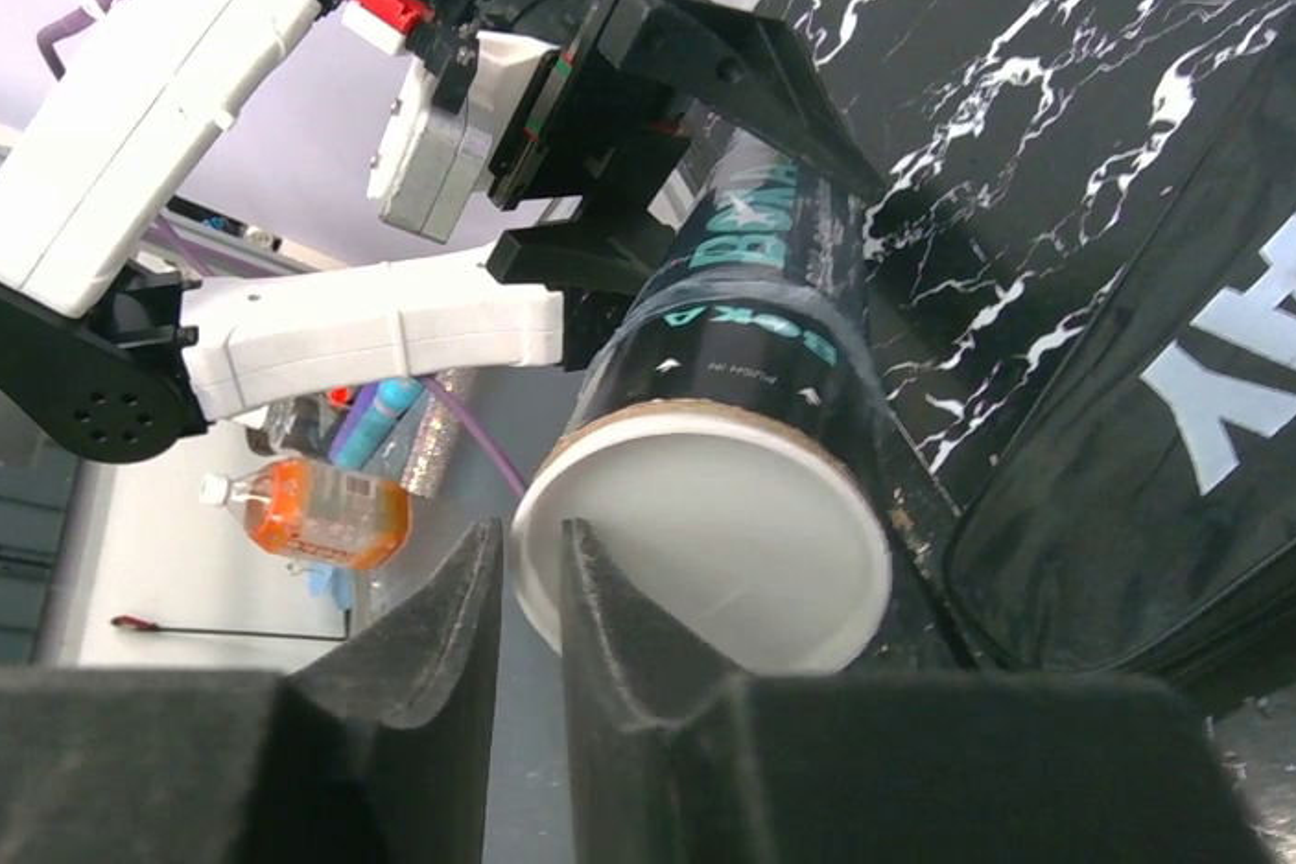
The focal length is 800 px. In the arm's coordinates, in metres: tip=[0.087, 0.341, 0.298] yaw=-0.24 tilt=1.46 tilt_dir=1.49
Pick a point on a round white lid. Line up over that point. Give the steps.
Round white lid: pixel (730, 514)
Spot straight below the gripper: (1138, 706)
Gap right in the picture ≈ 0.032 m, ignoring height (the point only appears left of the landing spot because of the viewpoint)
Gap up in the picture ≈ -0.002 m
Picture right, in the arm's axes = (cos(yaw), sin(yaw)) = (cos(-0.24), sin(-0.24)) = (0.971, -0.238)
Picture up, in the arm's axes = (-sin(yaw), cos(yaw)) = (0.238, 0.971)
Move = gap right · picture right + gap up · picture up = 0.032 · (0.971, -0.238) + (-0.002) · (0.238, 0.971) = (0.031, -0.010) m
Goal = tip + move = (0.087, 0.341) + (0.031, -0.010) = (0.118, 0.331) m
Distance to move = √(0.031² + (-0.010)²) = 0.033 m
Already lined up (within 0.02 m)? 0.033 ≥ 0.02, so no
